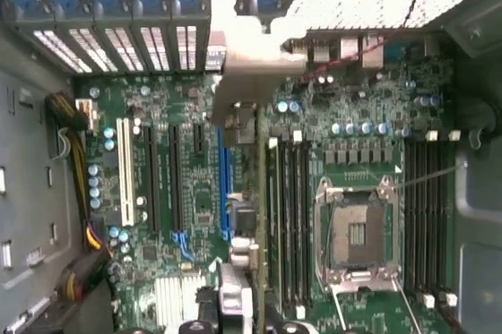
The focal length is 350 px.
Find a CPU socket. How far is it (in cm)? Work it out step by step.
Position in the image: (355, 219)
Edges: (356, 187), (356, 290)
Size in pixels = 290 - 187 = 103 px
True size ≈ 8.9 cm
Depth = focal length · true size / size in pixels = 350 · 8.9 / 103 = 30.2 cm
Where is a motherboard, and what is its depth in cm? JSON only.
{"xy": [361, 137], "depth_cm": 30.6}
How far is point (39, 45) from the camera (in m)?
0.21
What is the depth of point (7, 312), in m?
0.18
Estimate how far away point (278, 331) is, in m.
0.11
